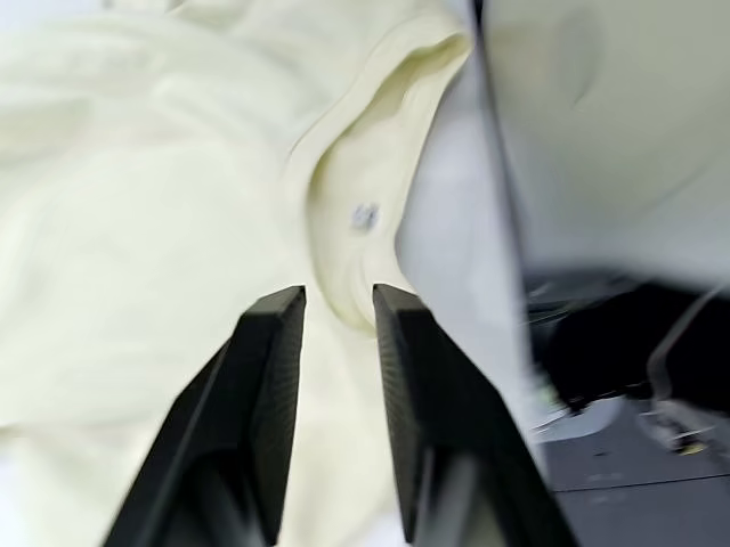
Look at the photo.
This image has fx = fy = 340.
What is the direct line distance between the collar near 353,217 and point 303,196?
1.0 inches

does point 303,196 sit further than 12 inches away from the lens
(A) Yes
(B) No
(B)

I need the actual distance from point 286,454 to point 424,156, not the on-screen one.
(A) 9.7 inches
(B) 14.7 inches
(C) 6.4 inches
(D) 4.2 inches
(C)

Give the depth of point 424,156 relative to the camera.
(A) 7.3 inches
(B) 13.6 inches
(A)

